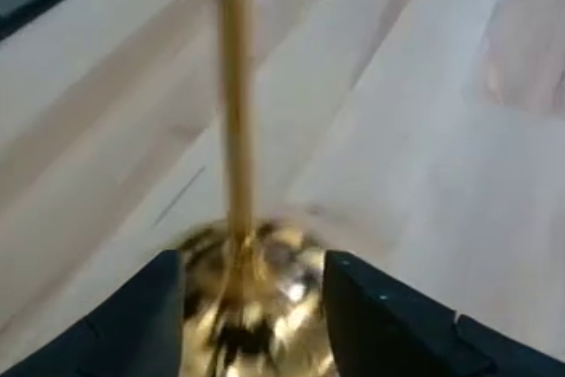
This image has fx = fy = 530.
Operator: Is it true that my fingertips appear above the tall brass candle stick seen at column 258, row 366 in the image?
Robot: Yes.
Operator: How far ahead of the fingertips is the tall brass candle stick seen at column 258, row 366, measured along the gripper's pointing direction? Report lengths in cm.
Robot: 2.0 centimeters.
